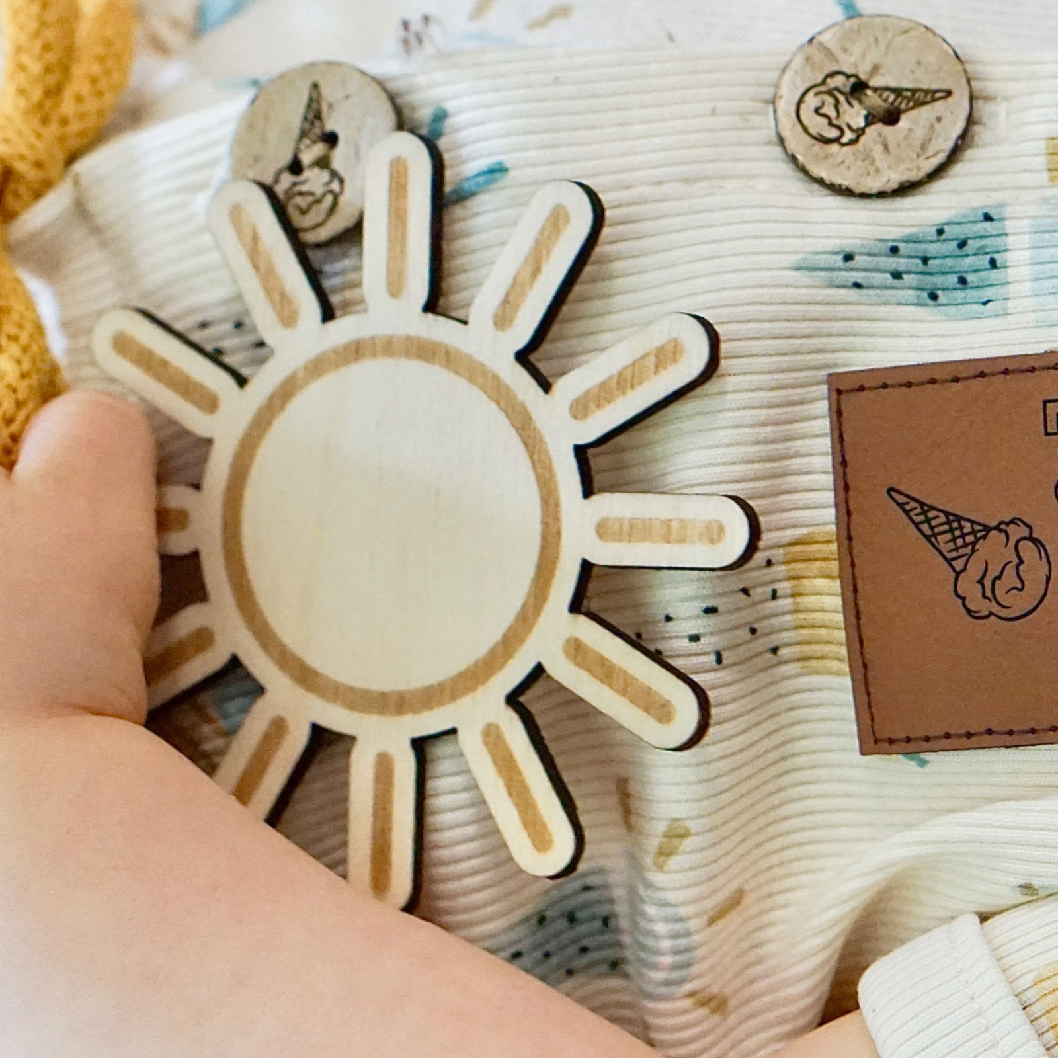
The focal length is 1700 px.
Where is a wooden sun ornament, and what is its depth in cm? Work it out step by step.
Pixel: (416, 514)
Edges: (379, 144), (527, 869)
Size in the image = sqrt((527 - 379)^2 + (869 - 144)^2) = 740 px
Real size: about 9.2 cm
Distance from the camera = focal length * real size / size in the image = 1700 * 9.2 / 740 = 21.1 cm
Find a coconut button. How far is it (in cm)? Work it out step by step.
Pixel: (872, 106)
Edges: (777, 127), (969, 82)
Size in the image = sqrt((969 - 777)^2 + (127 - 82)^2) = 197 px
Real size: about 2.5 cm
Distance from the camera = focal length * real size / size in the image = 1700 * 2.5 / 197 = 21.6 cm
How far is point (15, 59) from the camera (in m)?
0.224
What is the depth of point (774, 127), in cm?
21.7
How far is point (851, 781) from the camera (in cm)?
21.5
